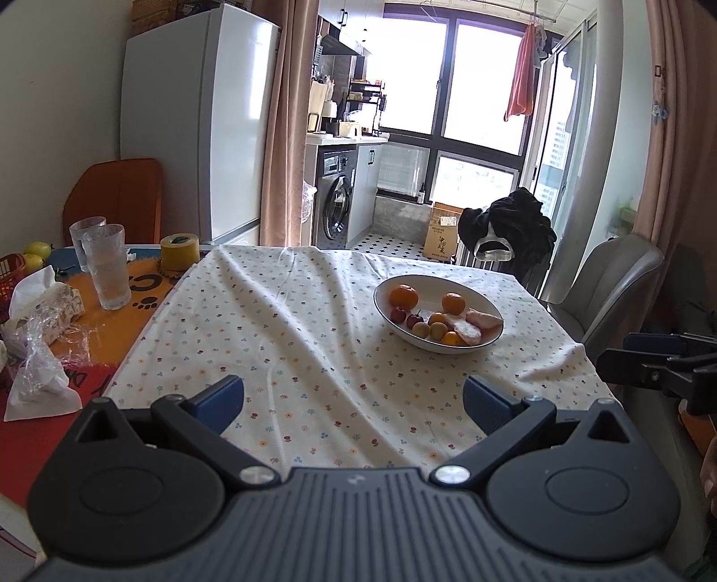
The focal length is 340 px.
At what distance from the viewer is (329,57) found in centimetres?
248.4

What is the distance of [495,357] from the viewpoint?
47.0cm

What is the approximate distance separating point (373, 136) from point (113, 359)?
2.81 metres

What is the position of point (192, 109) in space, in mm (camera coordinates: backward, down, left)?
(-894, -638, 547)

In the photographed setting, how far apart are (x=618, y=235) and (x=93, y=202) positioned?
2.21 m

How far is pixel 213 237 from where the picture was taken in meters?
1.11

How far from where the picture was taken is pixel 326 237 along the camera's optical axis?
2145 millimetres

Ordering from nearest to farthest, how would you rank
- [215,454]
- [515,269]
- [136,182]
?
[215,454] → [136,182] → [515,269]

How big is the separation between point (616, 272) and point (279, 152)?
4.859 ft

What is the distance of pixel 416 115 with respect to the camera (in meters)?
2.70

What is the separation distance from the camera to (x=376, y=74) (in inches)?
103.07

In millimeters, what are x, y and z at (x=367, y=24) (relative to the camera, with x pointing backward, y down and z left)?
(-2014, -2210, -103)

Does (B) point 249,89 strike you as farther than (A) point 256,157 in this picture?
No

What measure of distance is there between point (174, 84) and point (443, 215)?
2231 mm

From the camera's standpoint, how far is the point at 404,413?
0.36 meters

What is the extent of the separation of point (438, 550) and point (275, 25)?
4.970 feet

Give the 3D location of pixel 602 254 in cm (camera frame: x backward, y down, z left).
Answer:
(-113.3, -19.2, -105.9)

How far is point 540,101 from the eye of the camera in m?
1.80

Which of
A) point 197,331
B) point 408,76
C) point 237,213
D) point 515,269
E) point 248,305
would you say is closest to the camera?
point 197,331

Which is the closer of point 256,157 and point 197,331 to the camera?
point 197,331

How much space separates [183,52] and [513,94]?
2027 mm

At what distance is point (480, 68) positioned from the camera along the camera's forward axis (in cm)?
224.0

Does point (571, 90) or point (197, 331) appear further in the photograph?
point (571, 90)
